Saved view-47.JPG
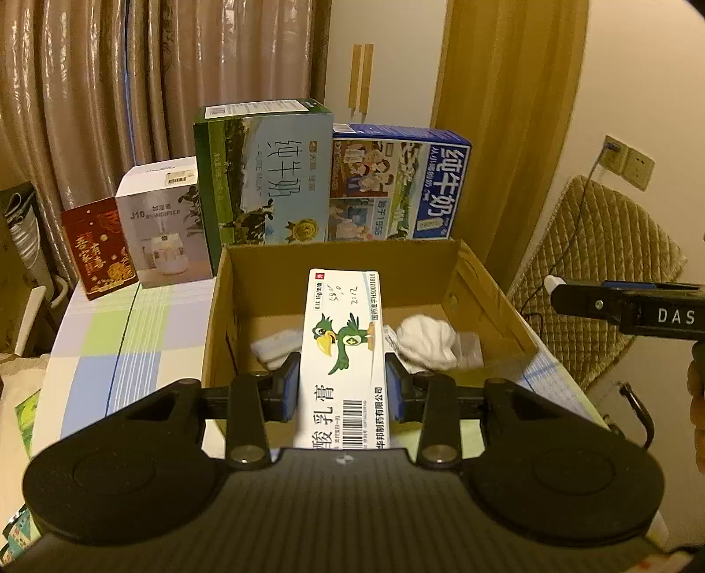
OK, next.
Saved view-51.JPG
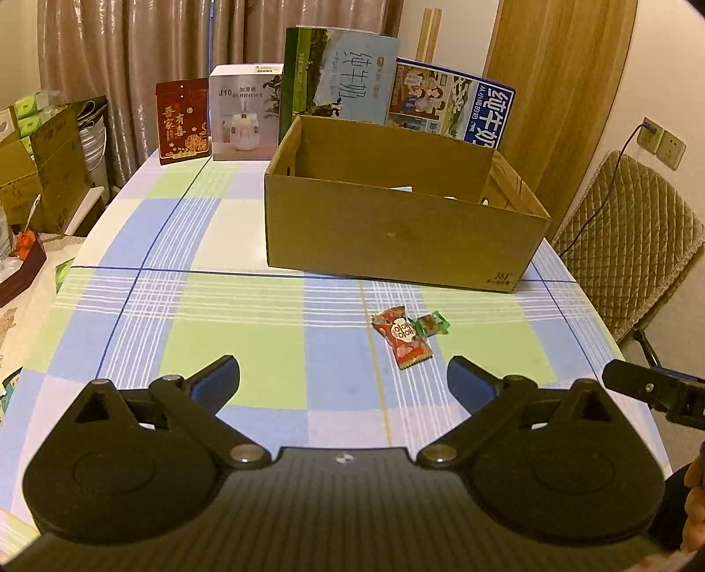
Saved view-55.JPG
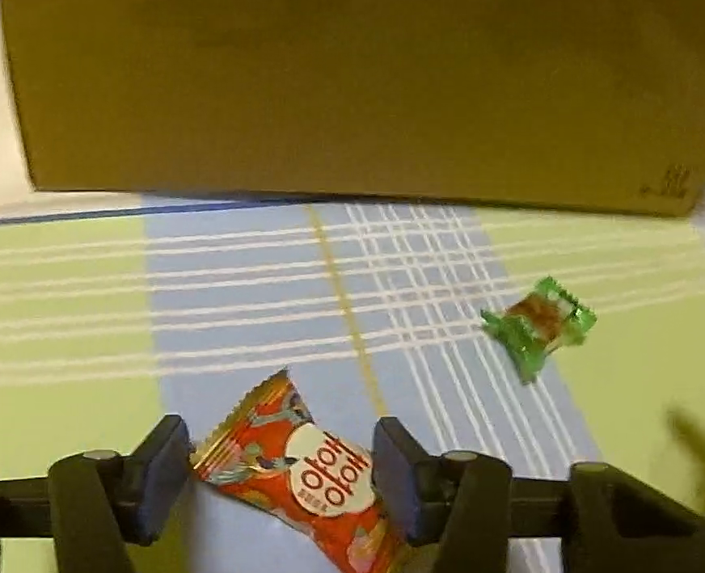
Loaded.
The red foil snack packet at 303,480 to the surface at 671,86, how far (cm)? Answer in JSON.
{"value_cm": 21.7}
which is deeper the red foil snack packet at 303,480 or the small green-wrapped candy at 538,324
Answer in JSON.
{"value": "small green-wrapped candy"}
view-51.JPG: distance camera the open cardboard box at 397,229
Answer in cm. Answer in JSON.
{"value_cm": 35.3}
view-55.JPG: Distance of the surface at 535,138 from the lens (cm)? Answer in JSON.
{"value_cm": 24.1}
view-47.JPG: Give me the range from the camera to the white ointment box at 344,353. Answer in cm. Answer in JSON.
{"value_cm": 14.5}
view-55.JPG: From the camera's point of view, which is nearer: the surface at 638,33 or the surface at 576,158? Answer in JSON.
{"value": "surface at 638,33"}
